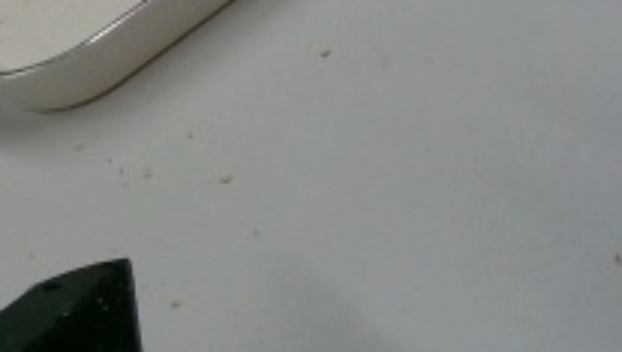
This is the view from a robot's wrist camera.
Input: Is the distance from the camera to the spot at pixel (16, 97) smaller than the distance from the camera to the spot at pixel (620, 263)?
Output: No.
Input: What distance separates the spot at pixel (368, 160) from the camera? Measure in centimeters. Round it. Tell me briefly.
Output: 15 centimeters.
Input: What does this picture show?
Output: It shows a pale surface dotted with small crumbs, with part of a cream-coloured tray or dish and a dark object at the edges.
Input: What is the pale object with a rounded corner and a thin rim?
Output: Part of a tray or dish
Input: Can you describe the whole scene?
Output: A plain, light grey or white surface fills most of the view, with small brownish crumbs or specks scattered over it. The rounded corner of a pale tray or dish comes in at the top left. A dark, angular object, probably part of the gripper, is at the bottom left.
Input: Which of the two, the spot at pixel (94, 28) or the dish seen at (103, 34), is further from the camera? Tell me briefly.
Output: The spot at pixel (94, 28) is deeper.
